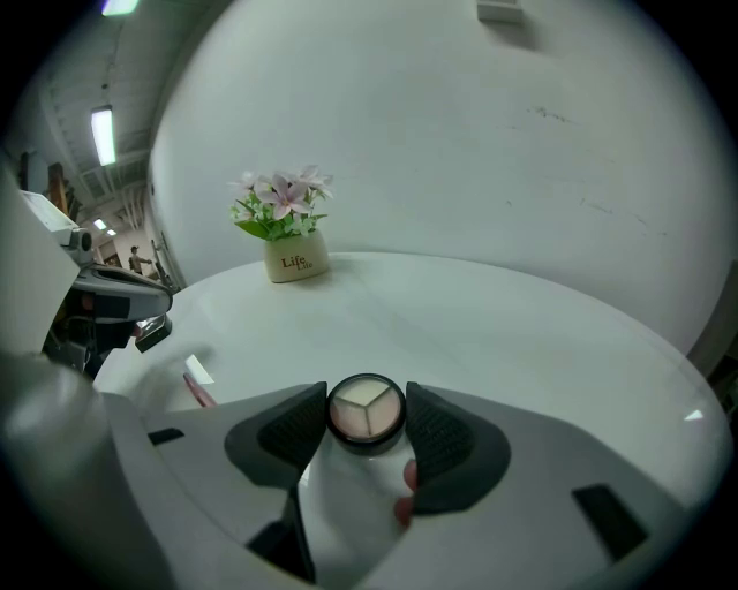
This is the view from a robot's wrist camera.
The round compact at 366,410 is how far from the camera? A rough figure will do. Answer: 9 centimeters
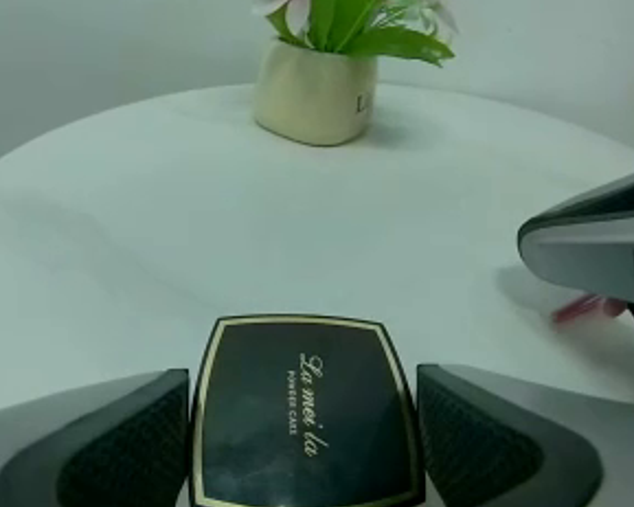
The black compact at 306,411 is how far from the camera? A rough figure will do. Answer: 10 centimeters
